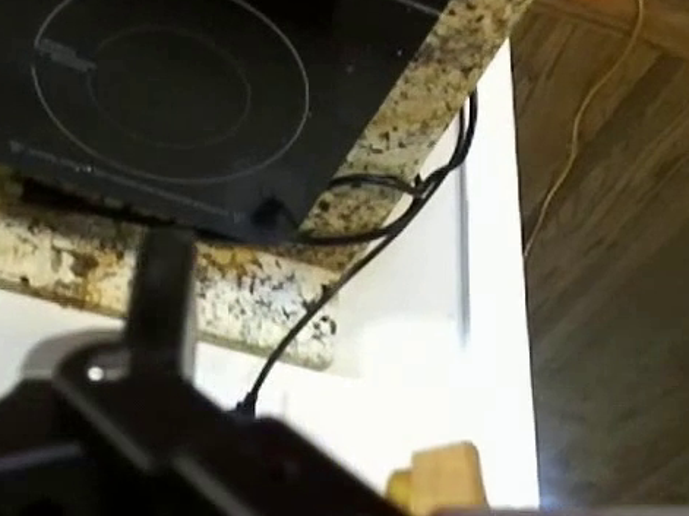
What's the camera's distance to the point at (101, 63)? (Unit: mm)
Answer: 760 mm
How far back from the lens is the black portable cooktop seen at (190, 57)? (Unit: mm)
Answer: 755 mm
